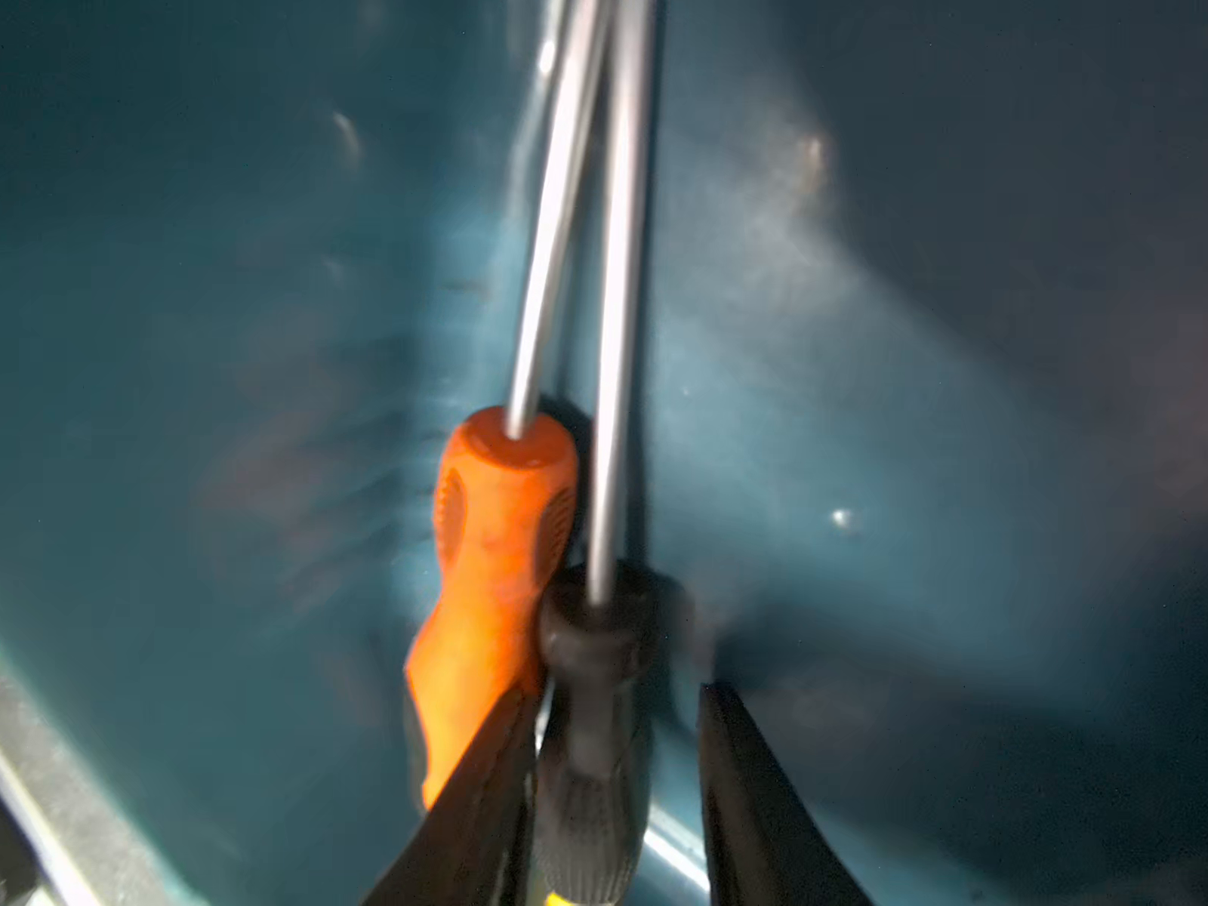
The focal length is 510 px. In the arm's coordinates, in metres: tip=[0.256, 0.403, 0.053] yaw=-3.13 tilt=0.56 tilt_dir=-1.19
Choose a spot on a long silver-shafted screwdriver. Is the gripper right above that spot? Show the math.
Long silver-shafted screwdriver: pixel (595, 624)
Spot straight below the gripper: (615, 729)
Gap right in the picture ≈ -0.001 m
Gap up in the picture ≈ 0.022 m
Picture right, in the arm's axes = (cos(yaw), sin(yaw)) = (cos(-3.13), sin(-3.13)) = (-1.000, -0.012)
Picture up, in the arm's axes = (-sin(yaw), cos(yaw)) = (0.012, -1.000)
Move = gap right × picture right + gap up × picture up = -0.001 × (-1.000, -0.012) + 0.022 × (0.012, -1.000) = (0.001, -0.022) m
Goal = tip + move = (0.256, 0.403) + (0.001, -0.022) = (0.257, 0.381) m
Length of the move = √(0.001² + (-0.022)²) = 0.022 m
Lined up (within 0.02 m)? 0.022 ≥ 0.02, so no
